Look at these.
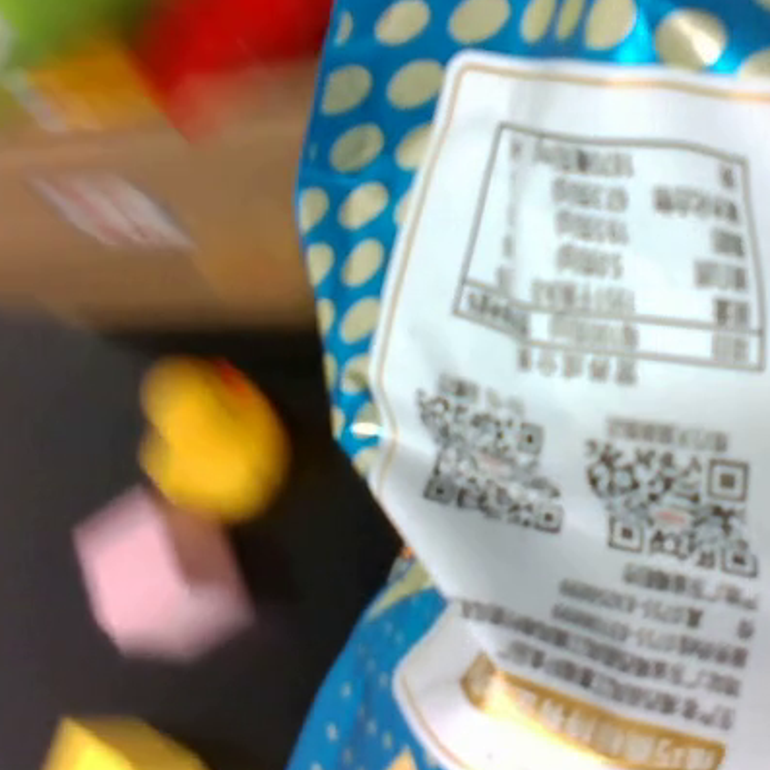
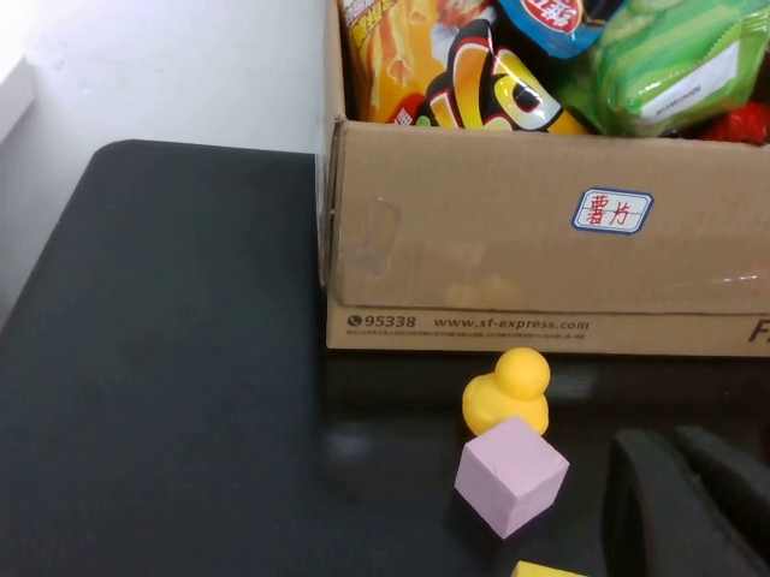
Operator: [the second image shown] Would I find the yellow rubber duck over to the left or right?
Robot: Right
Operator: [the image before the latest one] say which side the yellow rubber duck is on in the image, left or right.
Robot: Left
